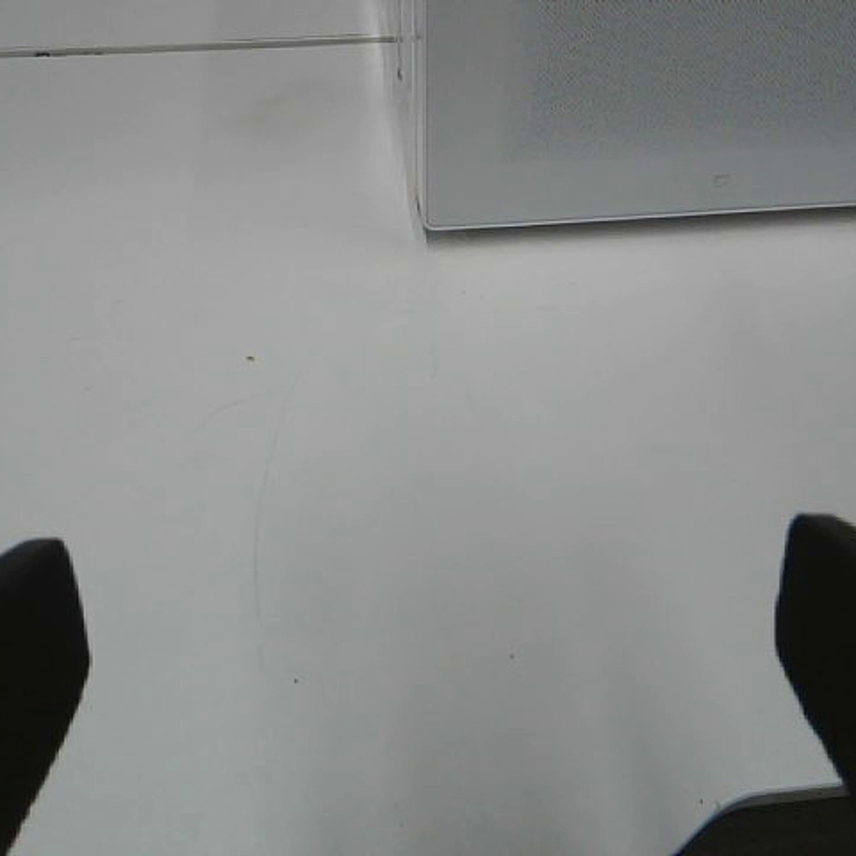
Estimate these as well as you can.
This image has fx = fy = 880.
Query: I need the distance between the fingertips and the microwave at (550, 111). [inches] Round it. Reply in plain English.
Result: Right now, the microwave is 16 inches from the gripper tips.
